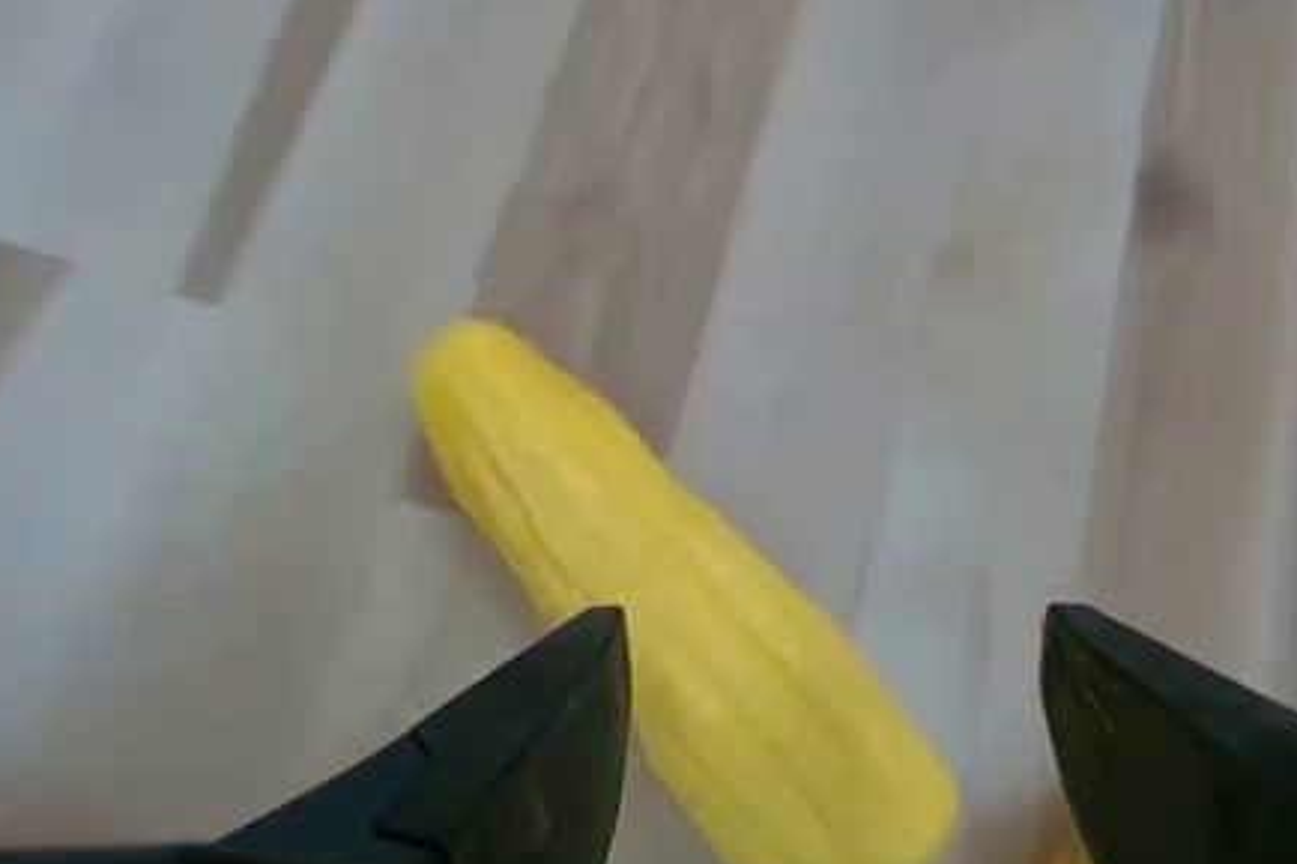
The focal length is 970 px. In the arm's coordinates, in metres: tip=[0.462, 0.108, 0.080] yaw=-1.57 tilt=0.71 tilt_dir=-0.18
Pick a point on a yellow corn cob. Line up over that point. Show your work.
Yellow corn cob: at (805, 775)
Going straight down, the gripper lands at: (777, 696)
Offset right in the image: about 0.005 m
Offset up in the image: about -0.011 m
Image right, in the arm's axes = (cos(yaw), sin(yaw)) = (cos(-1.57), sin(-1.57)) = (0.001, -1.000)
Image up, in the arm's axes = (-sin(yaw), cos(yaw)) = (1.000, 0.001)
Move = offset right * image right + offset up * image up = 0.005 * (0.001, -1.000) + (-0.011) * (1.000, 0.001) = (-0.011, -0.005) m
New position = tip + move = (0.462, 0.108) + (-0.011, -0.005) = (0.451, 0.103) m
Length of the move = sqrt((-0.011)^2 + (-0.005)^2) = 0.012 m
Lined up already (within 0.02 m)? 0.012 < 0.02, so yes
